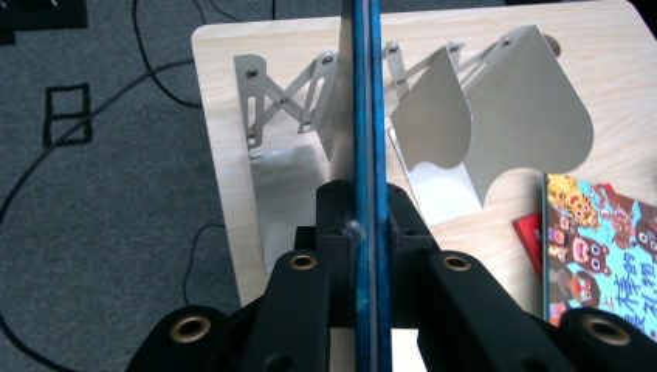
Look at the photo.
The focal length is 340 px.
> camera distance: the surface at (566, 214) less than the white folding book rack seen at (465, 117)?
nope
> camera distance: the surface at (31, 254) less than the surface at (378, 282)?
nope
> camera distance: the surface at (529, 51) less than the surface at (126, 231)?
yep
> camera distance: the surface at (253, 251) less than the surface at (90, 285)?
yep
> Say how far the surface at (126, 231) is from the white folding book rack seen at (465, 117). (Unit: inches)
38 inches
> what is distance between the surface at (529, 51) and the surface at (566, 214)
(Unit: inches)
9 inches
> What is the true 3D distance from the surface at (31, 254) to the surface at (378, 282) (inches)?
44 inches
